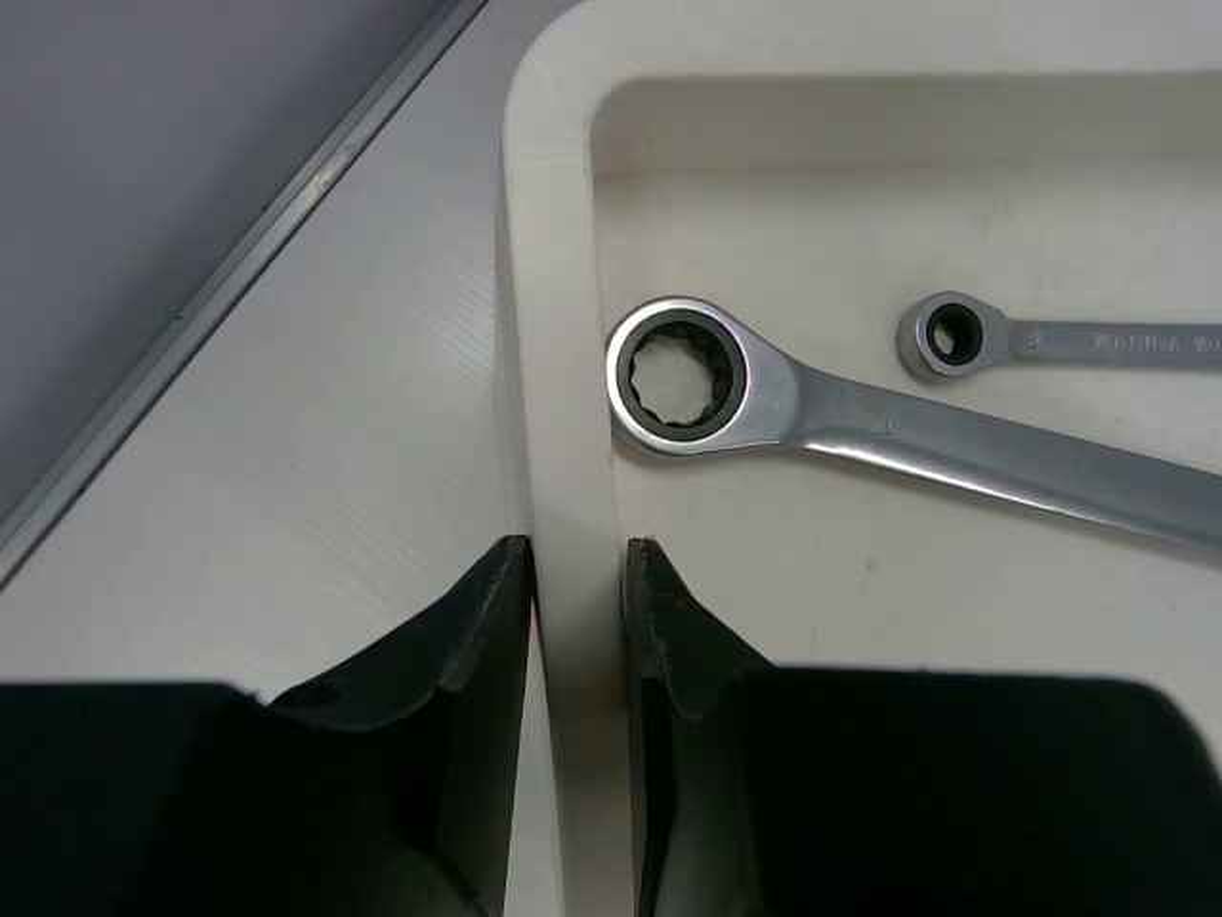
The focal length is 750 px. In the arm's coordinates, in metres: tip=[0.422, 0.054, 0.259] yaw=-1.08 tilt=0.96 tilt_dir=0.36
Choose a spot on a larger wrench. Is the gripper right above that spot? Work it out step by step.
Larger wrench: pixel (682, 375)
Spot straight below the gripper: (575, 555)
Error right in the image ≈ 0.023 m
Error up in the image ≈ 0.038 m
Image right, in the arm's axes = (cos(yaw), sin(yaw)) = (cos(-1.08), sin(-1.08)) = (0.471, -0.882)
Image up, in the arm's axes = (-sin(yaw), cos(yaw)) = (0.882, 0.471)
Move = error right * image right + error up * image up = 0.023 * (0.471, -0.882) + 0.038 * (0.882, 0.471) = (0.044, -0.002) m
New position = tip + move = (0.422, 0.054) + (0.044, -0.002) = (0.466, 0.052) m
Distance to move = sqrt(0.044^2 + (-0.002)^2) = 0.044 m
Lined up (within 0.02 m)? 0.044 >= 0.02, so no
